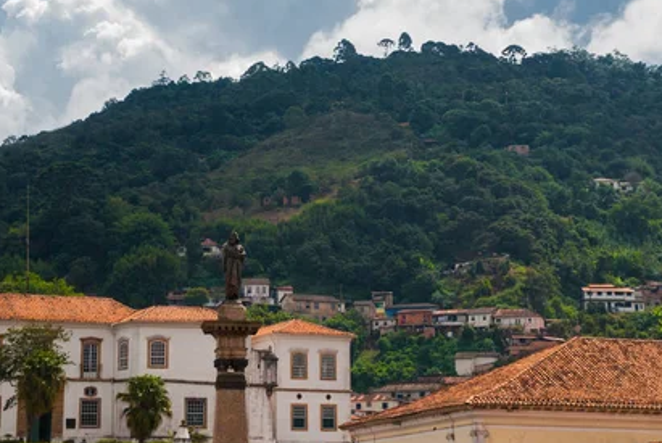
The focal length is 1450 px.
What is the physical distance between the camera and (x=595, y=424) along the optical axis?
116ft

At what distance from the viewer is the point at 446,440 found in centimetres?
3658

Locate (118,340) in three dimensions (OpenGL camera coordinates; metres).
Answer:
(-9.79, -5.49, -66.59)

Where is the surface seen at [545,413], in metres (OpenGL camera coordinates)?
(5.17, -4.63, -35.27)

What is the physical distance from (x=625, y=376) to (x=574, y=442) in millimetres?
2520

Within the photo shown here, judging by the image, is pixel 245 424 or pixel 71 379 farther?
pixel 71 379

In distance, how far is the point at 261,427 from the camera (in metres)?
66.4

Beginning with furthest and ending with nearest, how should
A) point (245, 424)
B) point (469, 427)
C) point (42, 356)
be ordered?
point (42, 356) → point (469, 427) → point (245, 424)

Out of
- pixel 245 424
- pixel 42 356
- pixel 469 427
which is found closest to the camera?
pixel 245 424

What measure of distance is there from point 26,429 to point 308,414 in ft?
43.2

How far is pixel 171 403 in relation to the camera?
6507 cm

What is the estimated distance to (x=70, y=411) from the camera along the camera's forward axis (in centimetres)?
6480

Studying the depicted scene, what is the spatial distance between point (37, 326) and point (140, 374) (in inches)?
201

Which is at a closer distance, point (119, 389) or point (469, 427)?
point (469, 427)

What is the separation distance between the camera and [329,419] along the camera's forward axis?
68694 millimetres

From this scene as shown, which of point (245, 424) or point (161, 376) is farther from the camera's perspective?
point (161, 376)

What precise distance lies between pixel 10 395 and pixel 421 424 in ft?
98.8

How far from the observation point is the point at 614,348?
126 feet

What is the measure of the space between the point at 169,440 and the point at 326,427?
27.8ft

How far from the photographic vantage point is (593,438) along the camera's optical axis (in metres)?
35.5

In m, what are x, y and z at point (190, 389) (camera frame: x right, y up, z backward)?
(-6.36, -7.60, -65.72)

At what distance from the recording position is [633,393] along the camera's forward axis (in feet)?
118

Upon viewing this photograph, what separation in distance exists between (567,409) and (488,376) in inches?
154
